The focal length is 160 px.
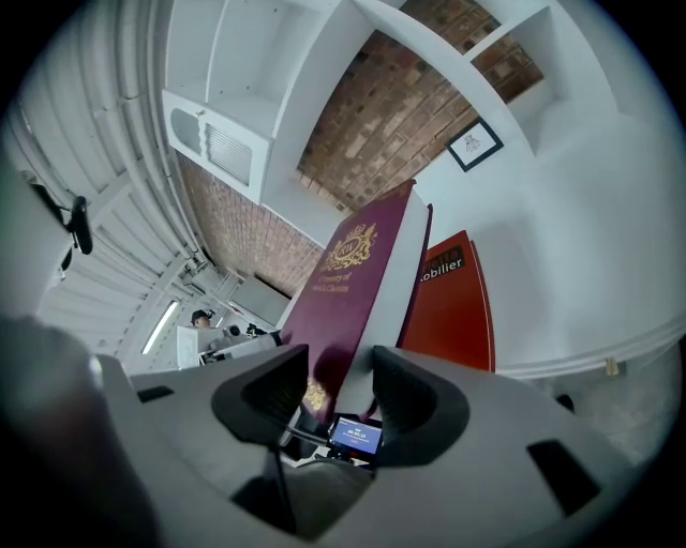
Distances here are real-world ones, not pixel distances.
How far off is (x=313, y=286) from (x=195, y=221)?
106.86 inches

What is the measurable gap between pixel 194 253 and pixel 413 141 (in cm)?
318.9

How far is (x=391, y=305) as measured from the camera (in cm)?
10.3

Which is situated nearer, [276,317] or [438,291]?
[438,291]

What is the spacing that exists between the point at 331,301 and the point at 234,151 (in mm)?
656

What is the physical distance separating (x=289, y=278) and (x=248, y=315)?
101.1 centimetres

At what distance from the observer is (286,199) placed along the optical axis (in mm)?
666

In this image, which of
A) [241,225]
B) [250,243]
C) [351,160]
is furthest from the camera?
[250,243]

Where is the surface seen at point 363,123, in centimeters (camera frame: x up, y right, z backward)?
(56.0, 8.5, -48.7)

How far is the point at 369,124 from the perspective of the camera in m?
0.484

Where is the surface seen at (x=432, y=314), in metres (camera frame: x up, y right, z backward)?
(-0.067, 0.141, -0.229)

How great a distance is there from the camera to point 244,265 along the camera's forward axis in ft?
7.792

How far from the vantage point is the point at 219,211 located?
4.536 ft

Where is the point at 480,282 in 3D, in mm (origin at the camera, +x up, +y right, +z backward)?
(-15, 192, -184)

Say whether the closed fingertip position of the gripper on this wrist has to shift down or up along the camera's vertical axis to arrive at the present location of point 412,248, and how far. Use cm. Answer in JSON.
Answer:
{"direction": "up", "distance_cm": 7.0}

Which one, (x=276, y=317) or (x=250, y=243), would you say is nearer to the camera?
(x=250, y=243)

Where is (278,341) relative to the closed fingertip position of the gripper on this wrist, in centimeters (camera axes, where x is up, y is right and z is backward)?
(-3.6, -7.2, -8.0)

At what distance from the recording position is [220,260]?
2.836m

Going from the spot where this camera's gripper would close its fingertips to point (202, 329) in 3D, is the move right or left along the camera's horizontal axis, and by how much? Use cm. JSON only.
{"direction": "left", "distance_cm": 19.9}

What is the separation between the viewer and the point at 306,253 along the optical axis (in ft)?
4.527

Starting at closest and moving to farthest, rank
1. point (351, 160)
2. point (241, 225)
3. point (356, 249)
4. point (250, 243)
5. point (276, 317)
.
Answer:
point (356, 249) < point (351, 160) < point (241, 225) < point (250, 243) < point (276, 317)

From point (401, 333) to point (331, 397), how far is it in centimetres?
6.1

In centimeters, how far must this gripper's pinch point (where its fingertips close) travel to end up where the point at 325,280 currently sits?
5.4

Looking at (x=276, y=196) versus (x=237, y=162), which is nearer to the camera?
(x=237, y=162)

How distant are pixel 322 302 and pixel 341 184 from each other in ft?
2.529

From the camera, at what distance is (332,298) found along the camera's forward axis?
12.1 cm

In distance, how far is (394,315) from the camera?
0.338 ft
